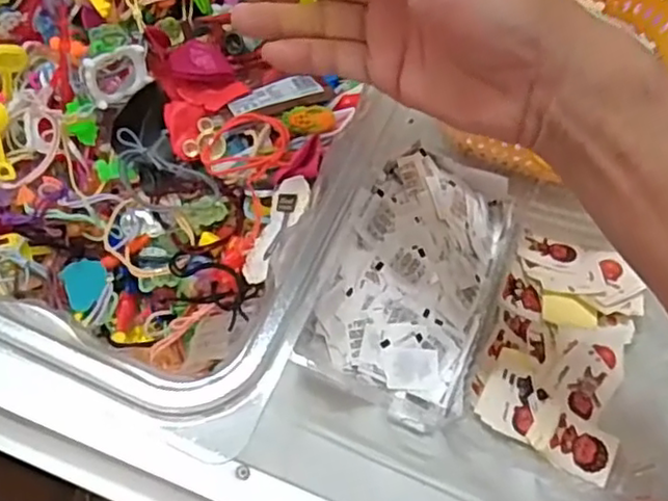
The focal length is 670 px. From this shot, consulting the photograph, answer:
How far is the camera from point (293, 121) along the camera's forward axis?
1.383 feet

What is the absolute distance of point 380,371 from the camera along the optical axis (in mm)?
409

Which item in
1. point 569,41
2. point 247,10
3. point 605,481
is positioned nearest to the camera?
point 569,41

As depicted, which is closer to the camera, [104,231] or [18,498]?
[104,231]

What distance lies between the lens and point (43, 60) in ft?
1.432

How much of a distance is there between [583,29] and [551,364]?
9.22 inches

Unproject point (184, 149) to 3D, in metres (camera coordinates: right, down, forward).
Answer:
(-0.094, -0.064, 0.415)

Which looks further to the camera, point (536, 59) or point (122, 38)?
point (122, 38)

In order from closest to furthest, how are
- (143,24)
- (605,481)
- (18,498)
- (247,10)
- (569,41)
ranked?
(569,41), (247,10), (605,481), (143,24), (18,498)

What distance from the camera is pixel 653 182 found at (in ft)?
0.836

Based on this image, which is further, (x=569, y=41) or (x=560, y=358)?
(x=560, y=358)

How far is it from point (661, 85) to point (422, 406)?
0.231m

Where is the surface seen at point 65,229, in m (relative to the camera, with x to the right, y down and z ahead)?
(-0.164, -0.013, 0.403)

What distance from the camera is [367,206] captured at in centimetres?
41.3

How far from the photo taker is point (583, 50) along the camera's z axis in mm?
255

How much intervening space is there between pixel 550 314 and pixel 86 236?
29.5 centimetres

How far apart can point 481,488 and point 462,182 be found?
0.195m

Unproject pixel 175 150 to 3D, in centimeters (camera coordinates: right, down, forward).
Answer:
(-10.0, -6.3, 41.6)

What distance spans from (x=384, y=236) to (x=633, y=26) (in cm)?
27.9

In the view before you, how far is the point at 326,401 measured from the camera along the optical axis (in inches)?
16.08

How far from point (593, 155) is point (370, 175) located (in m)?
0.170

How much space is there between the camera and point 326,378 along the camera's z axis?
40.7 centimetres

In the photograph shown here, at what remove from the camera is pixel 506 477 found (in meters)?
0.402
